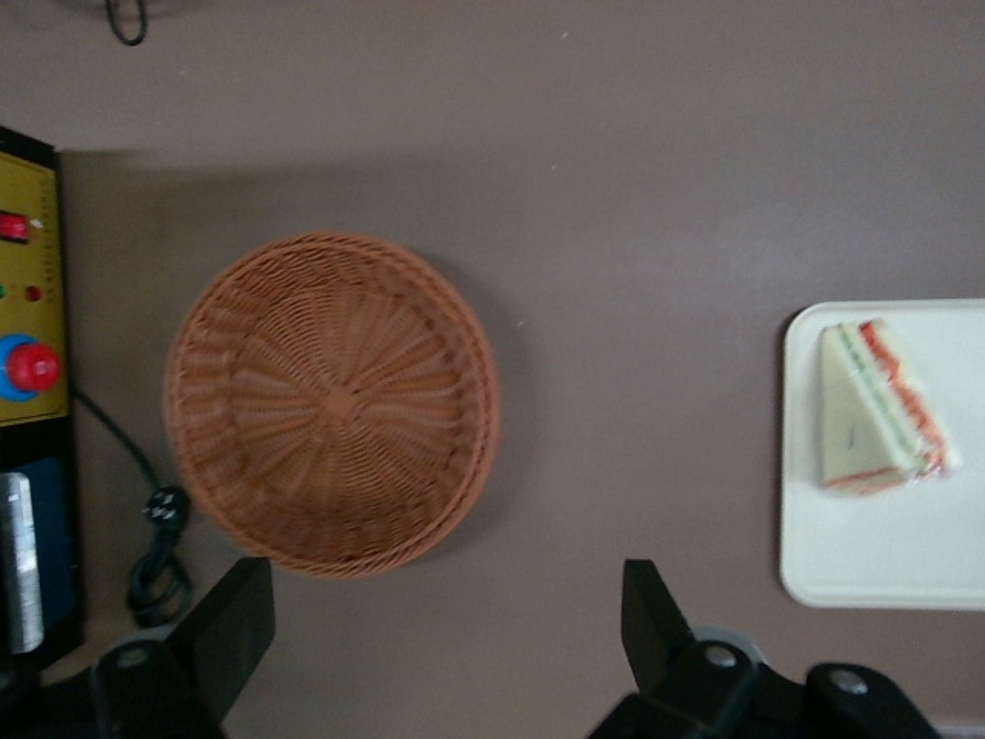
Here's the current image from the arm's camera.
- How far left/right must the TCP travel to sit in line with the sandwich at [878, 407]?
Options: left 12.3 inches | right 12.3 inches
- right 12.3 inches
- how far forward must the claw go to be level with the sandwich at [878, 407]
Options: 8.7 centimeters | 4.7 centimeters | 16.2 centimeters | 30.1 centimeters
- 30.1 centimeters
